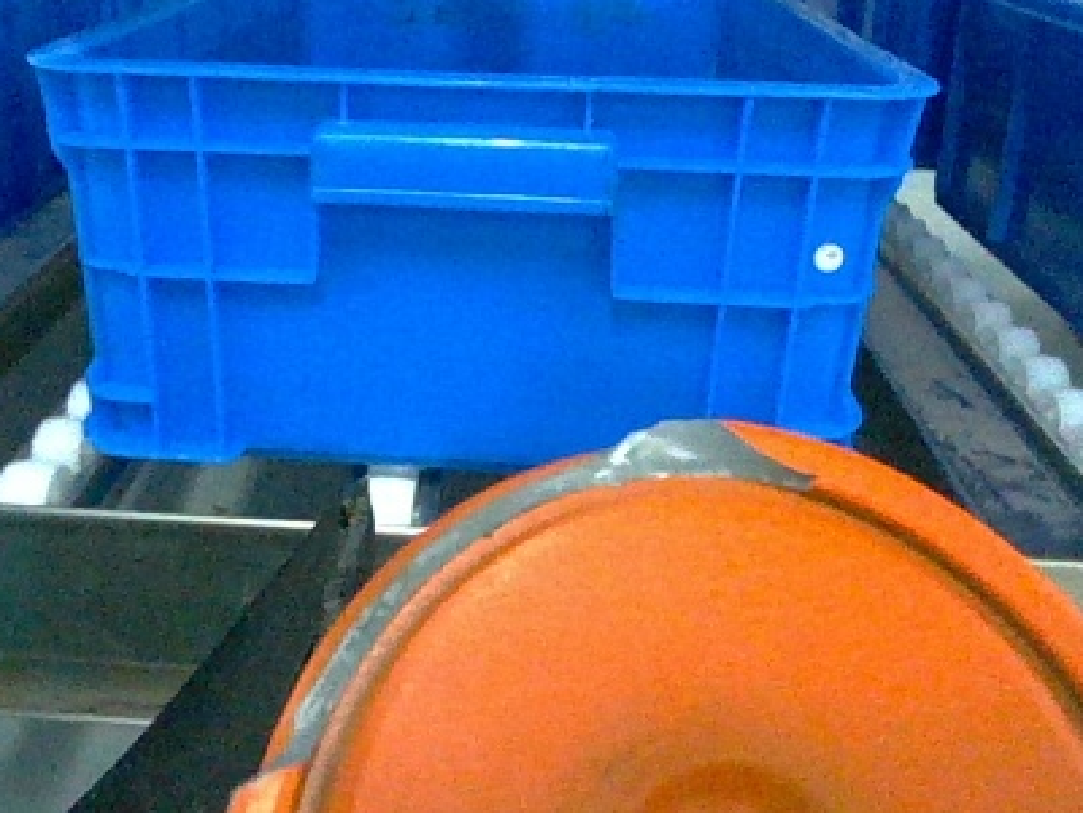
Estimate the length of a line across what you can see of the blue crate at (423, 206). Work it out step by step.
Real size ≈ 29.4 cm
Endpoints: (74, 200), (881, 215)
Apparent size = sqrt((881 - 74)^2 + (215 - 200)^2) = 807 px
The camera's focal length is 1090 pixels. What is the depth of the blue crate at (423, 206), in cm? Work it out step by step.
Distance = focal length * real size / apparent size = 1090 * 29.4 / 807 = 39.7 cm
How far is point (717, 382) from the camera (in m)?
0.410
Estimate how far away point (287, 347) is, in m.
0.417
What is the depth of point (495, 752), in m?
0.082
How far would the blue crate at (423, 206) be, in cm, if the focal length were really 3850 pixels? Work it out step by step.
Distance = focal length * real size / apparent size = 3850 * 29.4 / 807 = 140.3 cm
